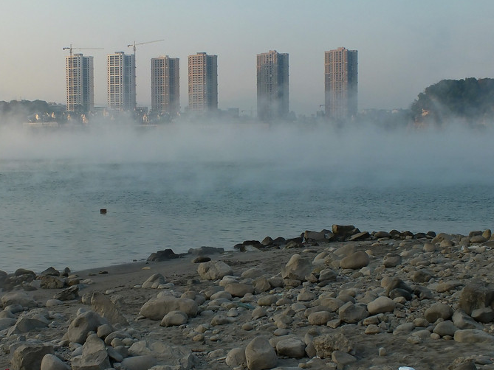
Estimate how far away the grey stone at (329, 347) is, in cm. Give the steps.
Edges: (314, 348), (350, 340)
Physical span ≈ 32.5 cm
Span in pixels = √((350 - 314)² + (348 - 340)²) = 37 px
Focal length ≈ 660 px
Distance from the camera = focal length × physical span / span in pixels = 660 × 32.5 / 37 = 579.7 cm
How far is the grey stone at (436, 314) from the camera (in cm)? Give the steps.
Edges: (423, 315), (452, 308)
Physical span ≈ 29.4 cm
Span in pixels = √((452 - 423)² + (315 - 308)²) = 30 px
Distance from the camera = focal length × physical span / span in pixels = 660 × 29.4 / 30 = 646.8 cm
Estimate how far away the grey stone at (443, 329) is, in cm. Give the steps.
Edges: (433, 329), (457, 329)
Physical span ≈ 22.7 cm
Span in pixels = 457 - 433 = 24 px
Distance from the camera = focal length × physical span / span in pixels = 660 × 22.7 / 24 = 624.2 cm
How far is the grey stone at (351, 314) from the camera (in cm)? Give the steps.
Edges: (338, 312), (368, 312)
Physical span ≈ 31.2 cm
Span in pixels = 368 - 338 = 30 px
Distance from the camera = focal length × physical span / span in pixels = 660 × 31.2 / 30 = 686.4 cm
